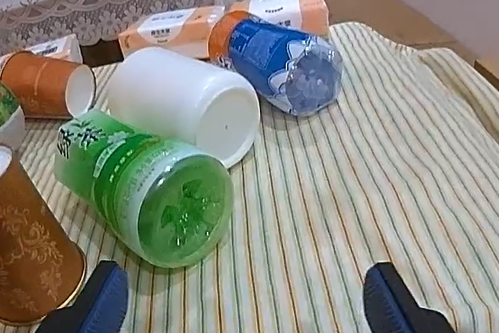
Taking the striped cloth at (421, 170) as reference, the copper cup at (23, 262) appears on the left side in the photo.
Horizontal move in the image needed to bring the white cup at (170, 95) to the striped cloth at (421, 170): right.
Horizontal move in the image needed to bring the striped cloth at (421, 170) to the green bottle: left.
